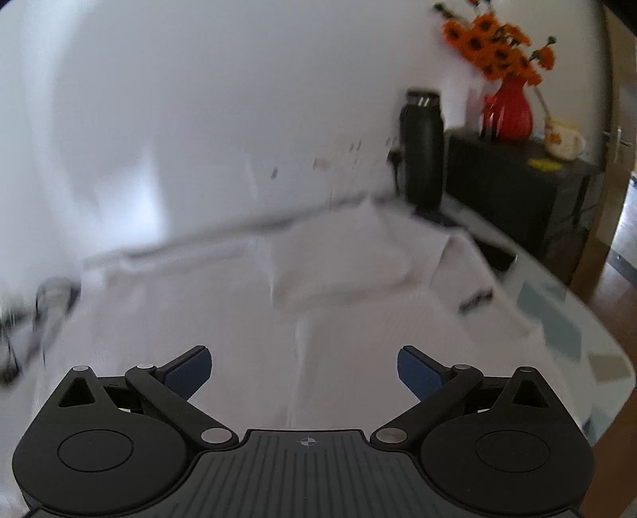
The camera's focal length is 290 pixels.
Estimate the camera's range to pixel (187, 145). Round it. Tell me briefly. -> 48 centimetres, roughly.
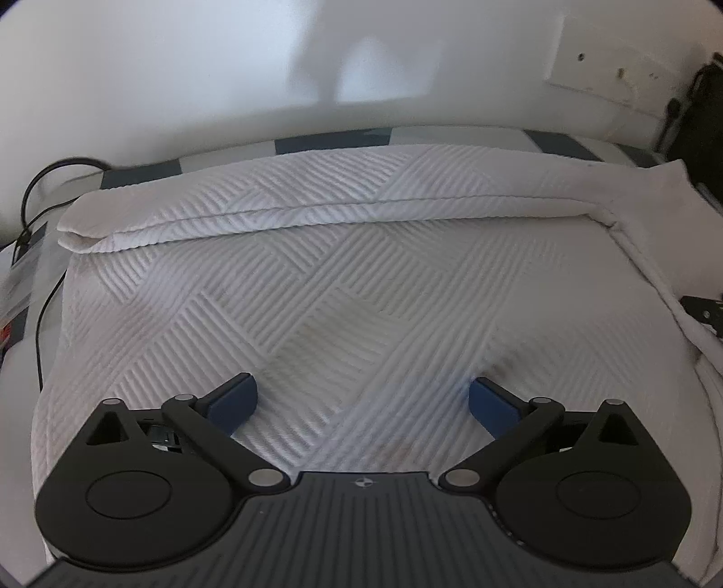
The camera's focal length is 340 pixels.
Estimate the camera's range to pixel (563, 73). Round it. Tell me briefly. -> 26 centimetres, roughly.
